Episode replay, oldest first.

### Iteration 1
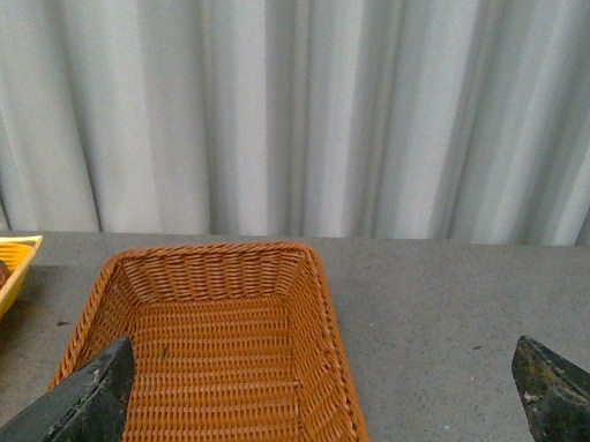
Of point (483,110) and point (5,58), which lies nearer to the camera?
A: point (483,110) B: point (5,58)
B
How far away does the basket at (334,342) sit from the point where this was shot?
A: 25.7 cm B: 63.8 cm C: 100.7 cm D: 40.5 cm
D
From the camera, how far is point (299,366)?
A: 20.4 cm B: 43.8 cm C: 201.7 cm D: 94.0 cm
B

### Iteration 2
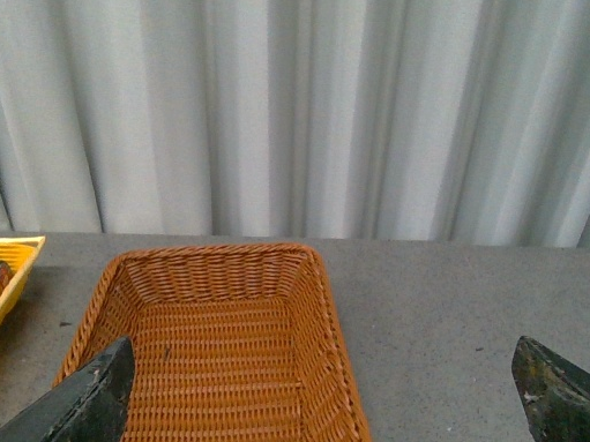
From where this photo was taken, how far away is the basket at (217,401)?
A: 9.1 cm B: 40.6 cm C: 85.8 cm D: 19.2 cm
B
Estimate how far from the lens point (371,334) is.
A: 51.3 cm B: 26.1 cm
A
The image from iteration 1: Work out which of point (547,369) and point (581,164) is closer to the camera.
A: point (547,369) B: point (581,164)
A
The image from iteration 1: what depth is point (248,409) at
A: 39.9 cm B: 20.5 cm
A
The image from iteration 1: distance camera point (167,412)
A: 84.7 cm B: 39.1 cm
B
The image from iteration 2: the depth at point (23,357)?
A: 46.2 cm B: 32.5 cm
A
